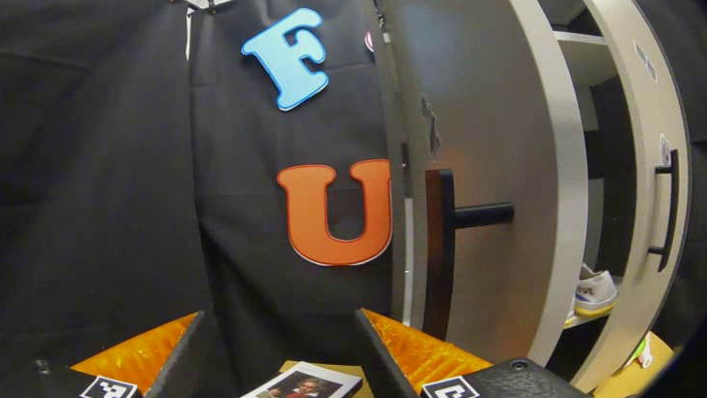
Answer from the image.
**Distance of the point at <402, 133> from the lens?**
32.2 centimeters.

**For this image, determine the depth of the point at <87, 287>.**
48.4 centimeters.

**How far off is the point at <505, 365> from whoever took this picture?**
8.0 centimeters.

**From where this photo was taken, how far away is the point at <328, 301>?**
84.2 centimeters.

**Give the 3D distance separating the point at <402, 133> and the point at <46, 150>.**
68.7 centimeters.

